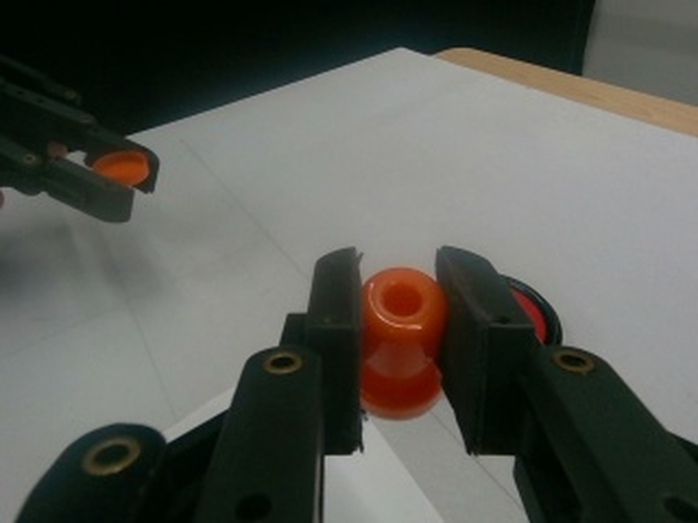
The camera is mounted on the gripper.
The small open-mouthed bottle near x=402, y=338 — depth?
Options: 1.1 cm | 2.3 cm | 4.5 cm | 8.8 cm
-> 8.8 cm
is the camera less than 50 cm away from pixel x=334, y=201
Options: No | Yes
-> Yes
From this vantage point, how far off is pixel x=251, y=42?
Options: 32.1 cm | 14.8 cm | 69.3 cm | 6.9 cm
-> 69.3 cm
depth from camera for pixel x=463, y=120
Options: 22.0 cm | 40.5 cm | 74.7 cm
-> 40.5 cm
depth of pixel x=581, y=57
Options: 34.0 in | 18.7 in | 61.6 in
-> 61.6 in
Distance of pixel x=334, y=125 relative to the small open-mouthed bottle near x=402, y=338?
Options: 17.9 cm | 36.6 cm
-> 36.6 cm
